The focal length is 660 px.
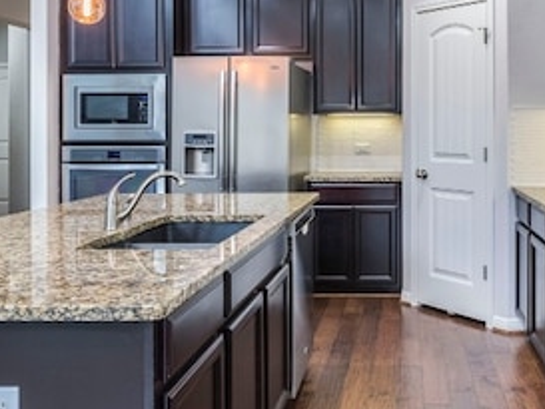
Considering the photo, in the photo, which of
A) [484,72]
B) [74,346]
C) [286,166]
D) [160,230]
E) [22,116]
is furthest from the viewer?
[22,116]

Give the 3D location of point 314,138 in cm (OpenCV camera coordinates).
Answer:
(36, -56, 557)

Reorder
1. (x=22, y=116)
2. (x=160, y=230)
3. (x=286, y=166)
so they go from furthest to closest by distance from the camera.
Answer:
(x=22, y=116), (x=286, y=166), (x=160, y=230)

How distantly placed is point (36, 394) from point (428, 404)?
6.62 ft

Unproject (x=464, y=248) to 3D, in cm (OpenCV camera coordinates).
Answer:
(126, 29, 426)

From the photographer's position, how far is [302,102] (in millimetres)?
5017

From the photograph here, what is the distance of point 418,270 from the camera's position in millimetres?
4695

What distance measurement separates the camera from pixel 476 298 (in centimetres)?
420

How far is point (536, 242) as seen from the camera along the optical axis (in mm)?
3329

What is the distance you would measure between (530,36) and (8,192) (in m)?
7.41

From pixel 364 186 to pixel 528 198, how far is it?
68.6 inches

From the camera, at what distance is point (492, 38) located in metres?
3.91

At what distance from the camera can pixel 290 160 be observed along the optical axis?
4795 millimetres

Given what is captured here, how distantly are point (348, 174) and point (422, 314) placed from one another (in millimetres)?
1275

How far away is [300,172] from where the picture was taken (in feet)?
16.5

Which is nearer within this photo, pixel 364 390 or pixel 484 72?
pixel 364 390

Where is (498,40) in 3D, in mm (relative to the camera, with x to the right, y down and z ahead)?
(1396, -1012, 3879)

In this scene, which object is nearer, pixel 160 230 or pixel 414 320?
pixel 160 230

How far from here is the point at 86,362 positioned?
5.03 ft

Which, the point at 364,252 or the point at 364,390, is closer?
the point at 364,390

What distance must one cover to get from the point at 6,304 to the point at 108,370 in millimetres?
246

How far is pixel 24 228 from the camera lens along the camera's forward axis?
103 inches

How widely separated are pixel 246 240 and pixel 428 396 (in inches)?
59.0
